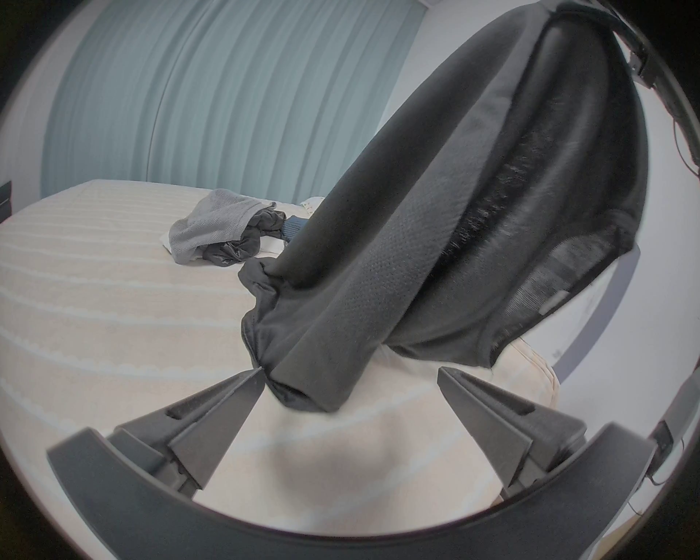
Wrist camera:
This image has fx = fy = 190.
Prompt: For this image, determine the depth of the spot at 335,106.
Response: about 116.1cm

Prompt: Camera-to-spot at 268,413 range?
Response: about 15.1cm

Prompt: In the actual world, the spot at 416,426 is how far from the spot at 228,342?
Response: about 24.8cm

